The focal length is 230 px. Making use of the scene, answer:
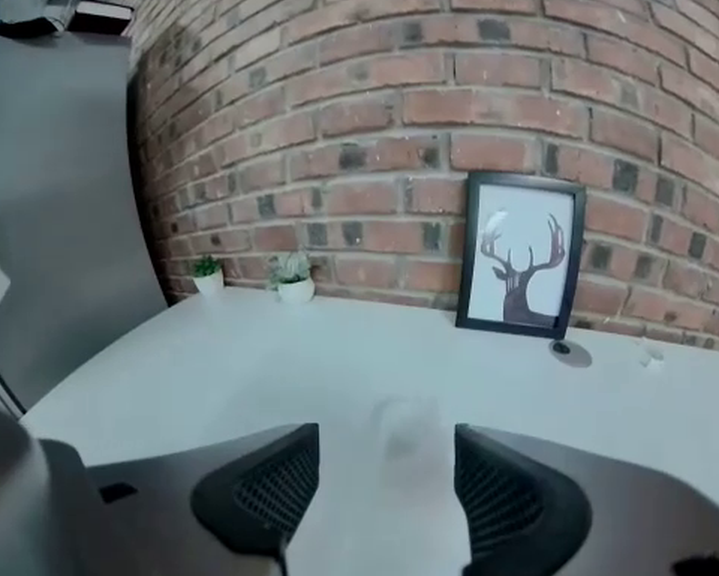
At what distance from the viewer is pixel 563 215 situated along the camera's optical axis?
0.692 ft

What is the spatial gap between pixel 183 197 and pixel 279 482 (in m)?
0.65

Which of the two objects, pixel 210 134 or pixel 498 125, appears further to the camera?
pixel 210 134

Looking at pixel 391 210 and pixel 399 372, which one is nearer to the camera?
pixel 399 372

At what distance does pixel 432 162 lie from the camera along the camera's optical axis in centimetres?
27.3

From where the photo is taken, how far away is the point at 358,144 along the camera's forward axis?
0.984ft

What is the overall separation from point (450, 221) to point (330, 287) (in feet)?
0.75

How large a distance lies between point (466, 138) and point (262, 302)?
417 millimetres

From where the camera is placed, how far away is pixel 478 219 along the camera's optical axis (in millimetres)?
253

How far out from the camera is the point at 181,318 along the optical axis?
388 mm

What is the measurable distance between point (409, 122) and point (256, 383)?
1.201ft

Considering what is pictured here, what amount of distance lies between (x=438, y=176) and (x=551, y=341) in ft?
0.87

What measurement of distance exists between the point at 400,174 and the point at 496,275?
0.18 m

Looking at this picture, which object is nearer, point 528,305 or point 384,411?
point 384,411

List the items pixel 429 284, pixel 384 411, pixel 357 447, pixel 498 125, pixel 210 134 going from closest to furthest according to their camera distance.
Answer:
1. pixel 357 447
2. pixel 384 411
3. pixel 498 125
4. pixel 429 284
5. pixel 210 134

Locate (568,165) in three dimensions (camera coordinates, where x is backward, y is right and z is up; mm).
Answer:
(-203, 252, 163)

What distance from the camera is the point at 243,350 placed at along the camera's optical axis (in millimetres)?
285

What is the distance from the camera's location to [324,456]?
0.15 meters

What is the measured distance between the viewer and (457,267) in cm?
31.1

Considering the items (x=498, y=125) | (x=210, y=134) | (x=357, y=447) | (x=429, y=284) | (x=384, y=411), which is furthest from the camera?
(x=210, y=134)

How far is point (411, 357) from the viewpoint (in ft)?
0.80

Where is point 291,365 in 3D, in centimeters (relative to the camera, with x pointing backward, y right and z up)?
(-25.1, -8.1, -8.8)

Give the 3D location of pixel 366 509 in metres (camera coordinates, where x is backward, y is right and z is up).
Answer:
(-0.108, 0.001, -0.143)
